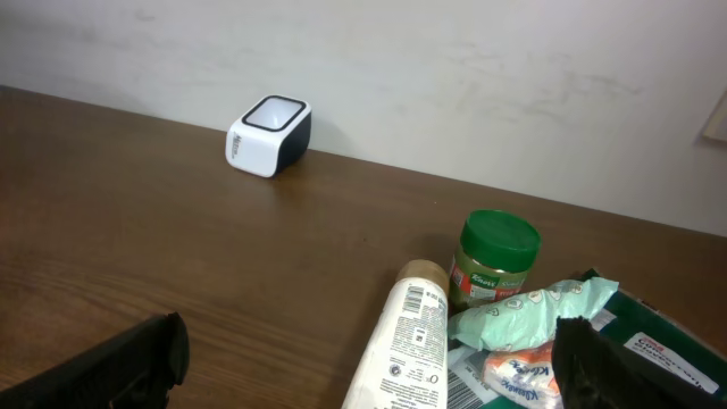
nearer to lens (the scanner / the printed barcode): the printed barcode
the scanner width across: 0.120 m
